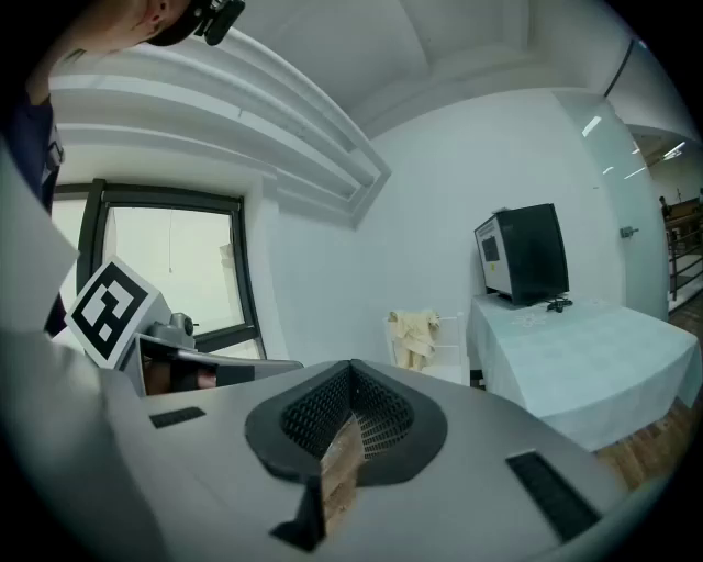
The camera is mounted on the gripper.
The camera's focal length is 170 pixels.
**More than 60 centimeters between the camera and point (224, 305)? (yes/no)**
Yes

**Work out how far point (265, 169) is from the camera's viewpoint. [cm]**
Approximately 84.8 centimeters

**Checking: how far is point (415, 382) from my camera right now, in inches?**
Approximately 2.9 inches

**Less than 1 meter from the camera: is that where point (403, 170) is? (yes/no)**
No

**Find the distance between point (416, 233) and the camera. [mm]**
Approximately 1342 millimeters

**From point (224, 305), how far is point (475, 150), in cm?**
Approximately 216.8 centimeters

